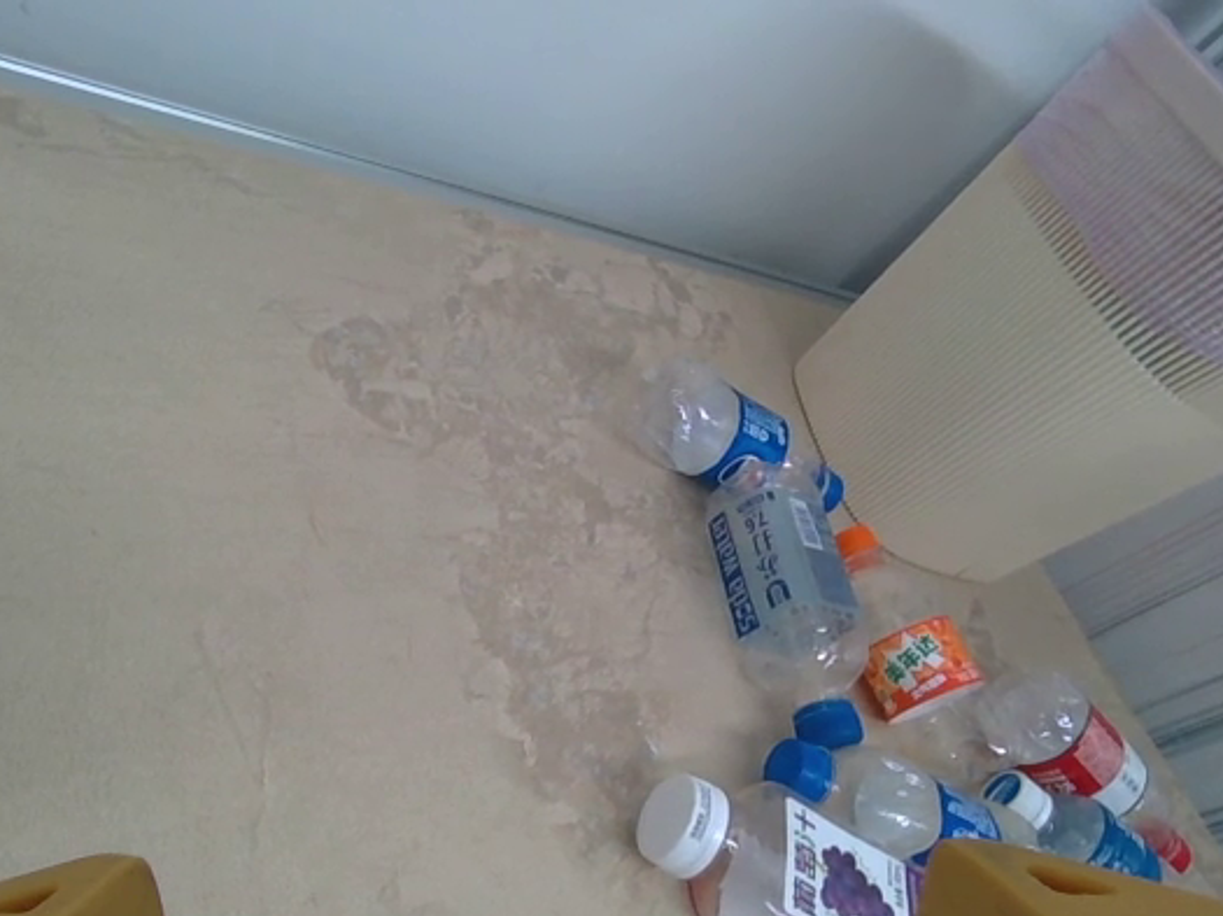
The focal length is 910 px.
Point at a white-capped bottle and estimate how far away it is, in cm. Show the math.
Position in the image: (1079, 828)
Edges: (984, 793), (1159, 859)
Size in pixels = √((1159 − 984)² + (859 − 793)²) = 187 px
Actual size ≈ 9.7 cm
Distance from the camera = focal length × actual size / size in pixels = 910 × 9.7 / 187 = 47.2 cm
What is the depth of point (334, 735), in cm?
34.0
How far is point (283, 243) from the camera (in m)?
0.471
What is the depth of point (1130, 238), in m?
0.489
